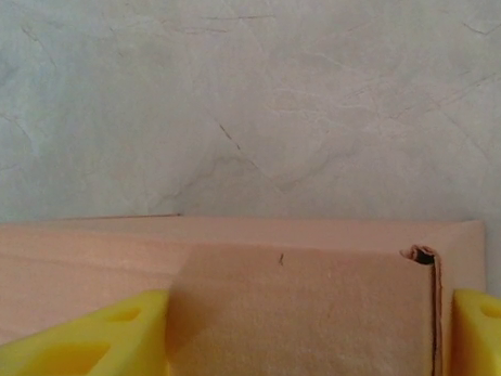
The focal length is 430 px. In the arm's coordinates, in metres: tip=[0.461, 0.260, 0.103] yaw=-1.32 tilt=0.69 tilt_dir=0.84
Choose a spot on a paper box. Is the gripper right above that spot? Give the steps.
Paper box: at (297, 315)
Going straight down, the gripper lands at: (309, 316)
Gap right in the picture ≈ 0.003 m
Gap up in the picture ≈ 0.004 m
Picture right, in the arm's axes = (cos(yaw), sin(yaw)) = (cos(-1.32), sin(-1.32)) = (0.248, -0.969)
Picture up, in the arm's axes = (-sin(yaw), cos(yaw)) = (0.969, 0.248)
Move = gap right × picture right + gap up × picture up = 0.003 × (0.248, -0.969) + 0.004 × (0.969, 0.248) = (0.005, -0.002) m
New position = tip + move = (0.461, 0.260) + (0.005, -0.002) = (0.466, 0.258) m
Distance to move = √(0.005² + (-0.002)²) = 0.005 m
Lined up (within 0.02 m)? 0.005 < 0.02, so yes
